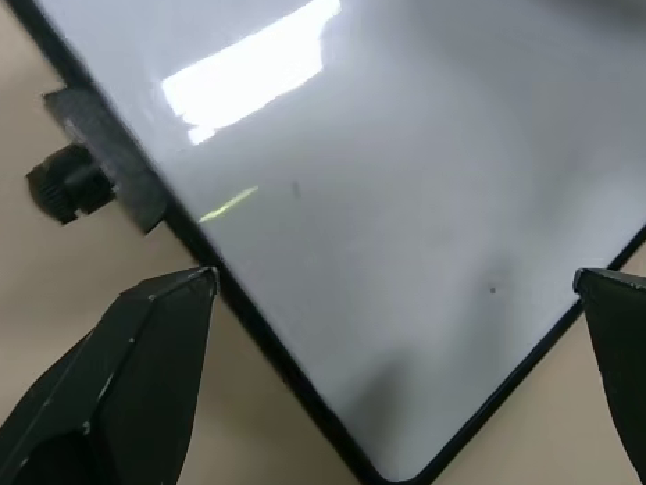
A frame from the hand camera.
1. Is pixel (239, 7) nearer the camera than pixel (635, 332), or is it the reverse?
pixel (635, 332)
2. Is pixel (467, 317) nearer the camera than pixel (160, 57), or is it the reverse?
pixel (160, 57)
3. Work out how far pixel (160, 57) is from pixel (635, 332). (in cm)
~10.3cm
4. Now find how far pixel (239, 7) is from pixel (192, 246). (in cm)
~5.4cm
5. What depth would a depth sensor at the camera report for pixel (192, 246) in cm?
~11.6cm
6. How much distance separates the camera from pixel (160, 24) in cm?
~11.5cm
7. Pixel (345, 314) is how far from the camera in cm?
~12.5cm
